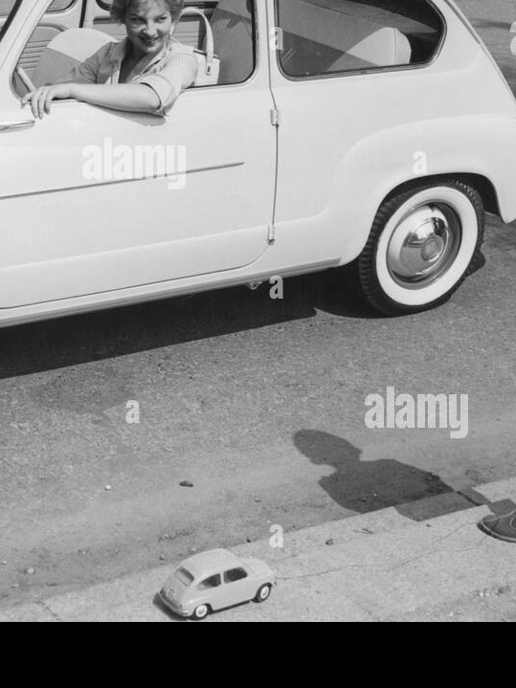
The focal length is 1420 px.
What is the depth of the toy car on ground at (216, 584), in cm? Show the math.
Edge pixels: (156, 599), (271, 567)
Actual span ≈ 32.9 cm
Apparent span = √((271 - 156)² + (599 - 567)²) = 119 px
Depth = focal length × actual span / apparent span = 1420 × 32.9 / 119 = 392.6 cm
